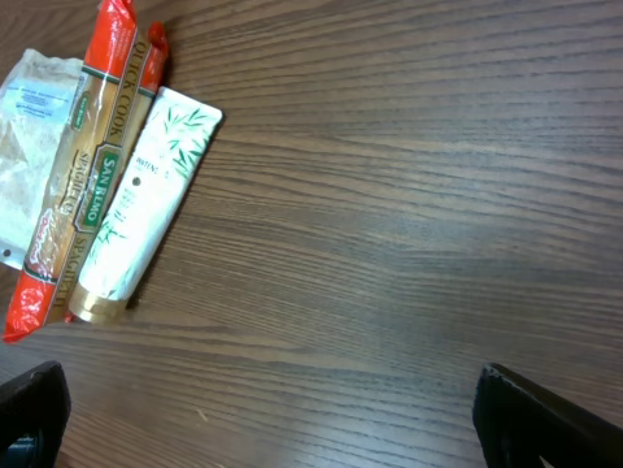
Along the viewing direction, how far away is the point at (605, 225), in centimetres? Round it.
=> 27 centimeters
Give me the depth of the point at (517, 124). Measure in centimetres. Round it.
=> 28 centimeters
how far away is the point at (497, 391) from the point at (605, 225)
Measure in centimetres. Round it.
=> 23 centimeters
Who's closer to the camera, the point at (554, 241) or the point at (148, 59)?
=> The point at (554, 241)
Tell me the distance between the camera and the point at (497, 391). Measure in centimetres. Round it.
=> 9 centimeters
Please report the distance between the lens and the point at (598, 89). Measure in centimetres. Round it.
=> 27 centimeters
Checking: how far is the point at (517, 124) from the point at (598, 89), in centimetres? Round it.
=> 5 centimeters
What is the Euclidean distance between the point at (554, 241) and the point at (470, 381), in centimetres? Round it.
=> 11 centimeters
